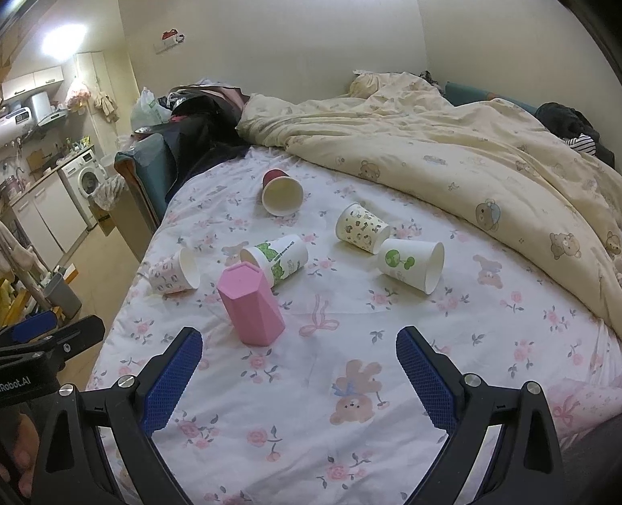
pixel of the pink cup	[251, 308]
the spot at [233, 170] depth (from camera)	28.9 inches
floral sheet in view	Yes
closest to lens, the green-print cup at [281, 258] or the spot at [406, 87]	The green-print cup at [281, 258]
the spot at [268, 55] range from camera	47.4 inches
